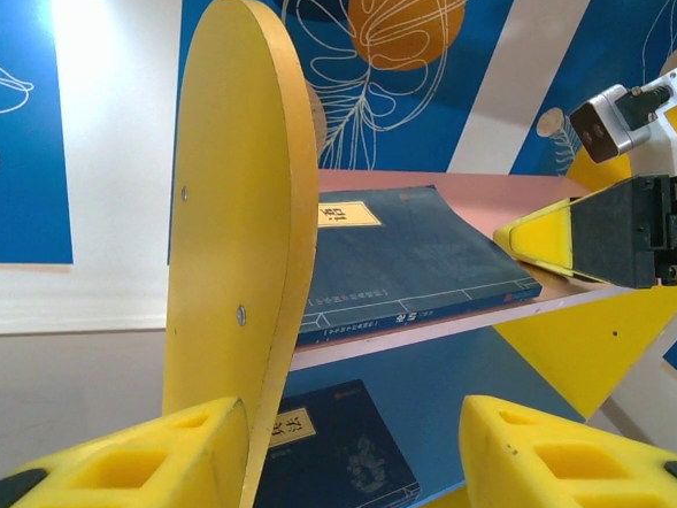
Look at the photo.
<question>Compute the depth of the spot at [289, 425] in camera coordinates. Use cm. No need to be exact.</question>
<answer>about 45 centimetres</answer>
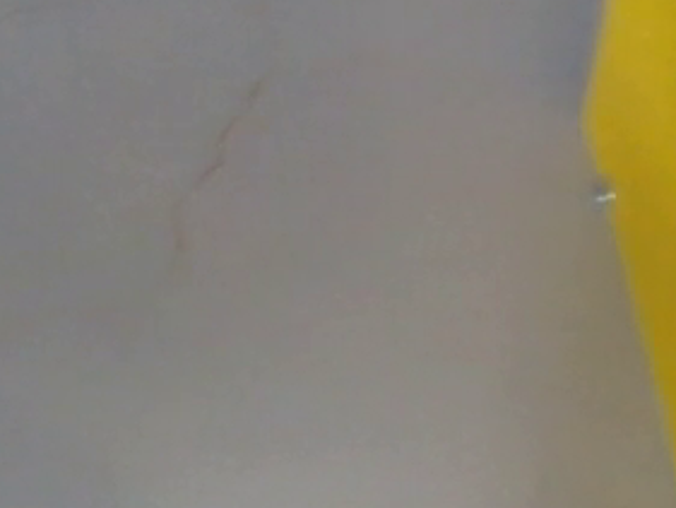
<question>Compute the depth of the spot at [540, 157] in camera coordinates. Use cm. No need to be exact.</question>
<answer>about 36 centimetres</answer>
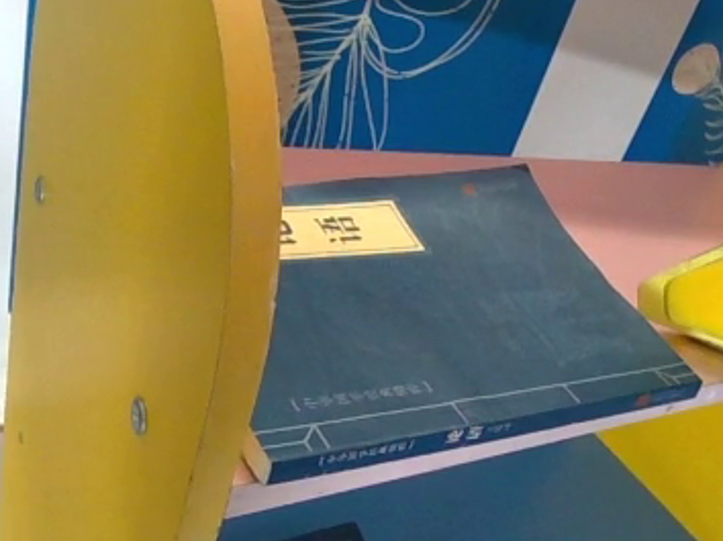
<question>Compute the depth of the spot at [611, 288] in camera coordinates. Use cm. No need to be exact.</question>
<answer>about 33 centimetres</answer>
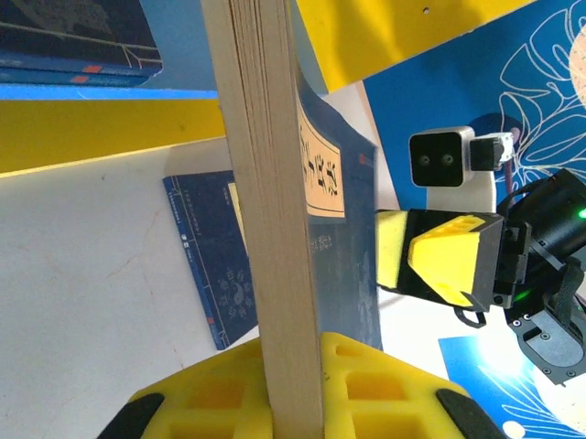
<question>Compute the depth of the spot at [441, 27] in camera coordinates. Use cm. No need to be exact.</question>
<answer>about 37 centimetres</answer>
